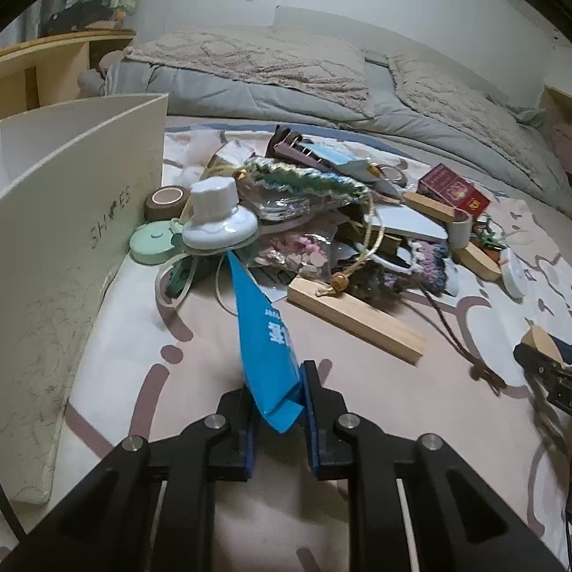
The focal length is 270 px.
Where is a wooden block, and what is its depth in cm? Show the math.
Pixel: (343, 310)
Endpoints: (349, 332), (365, 302)
Size in pixels = sqrt((365 - 349)^2 + (332 - 302)^2) = 34 px
Physical size ≈ 2.2 cm
Depth = focal length * physical size / size in pixels = 270 * 2.2 / 34 = 17.5 cm
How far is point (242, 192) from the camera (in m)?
0.16
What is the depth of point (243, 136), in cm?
33.9
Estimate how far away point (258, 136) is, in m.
0.34
